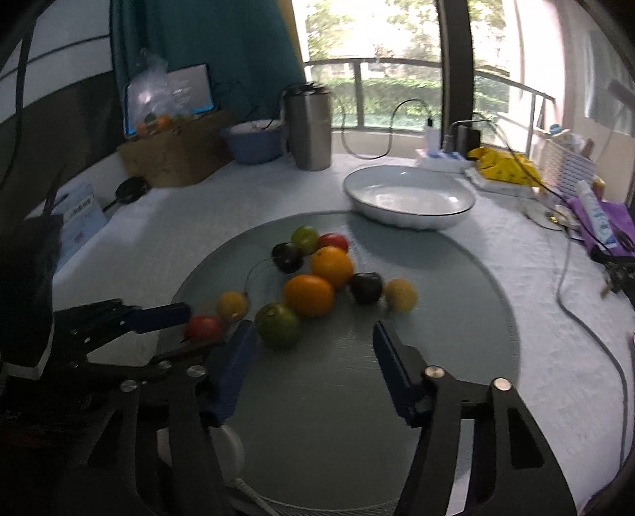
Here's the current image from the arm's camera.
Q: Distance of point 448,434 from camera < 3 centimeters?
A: No
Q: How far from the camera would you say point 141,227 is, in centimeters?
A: 34.4 centimeters
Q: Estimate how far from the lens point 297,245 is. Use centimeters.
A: 22.8 centimeters
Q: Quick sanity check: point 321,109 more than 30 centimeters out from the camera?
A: Yes
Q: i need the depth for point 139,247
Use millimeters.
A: 296 millimeters
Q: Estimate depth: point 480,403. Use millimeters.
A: 57 millimeters
